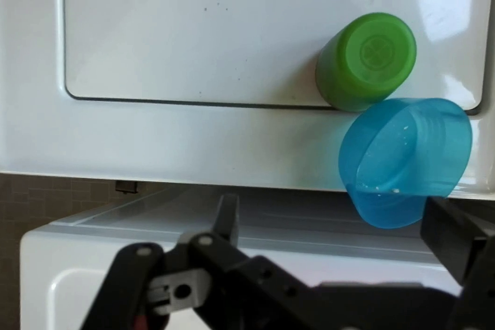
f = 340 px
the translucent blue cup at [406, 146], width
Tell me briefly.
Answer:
11.7 cm wide.
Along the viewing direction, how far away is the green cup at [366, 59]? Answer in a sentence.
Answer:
I'd say 24.3 cm.
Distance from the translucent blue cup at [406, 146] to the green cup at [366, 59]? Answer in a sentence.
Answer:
It comes to 12.5 cm.
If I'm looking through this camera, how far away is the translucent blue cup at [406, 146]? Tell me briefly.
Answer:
Maybe 33.4 cm.
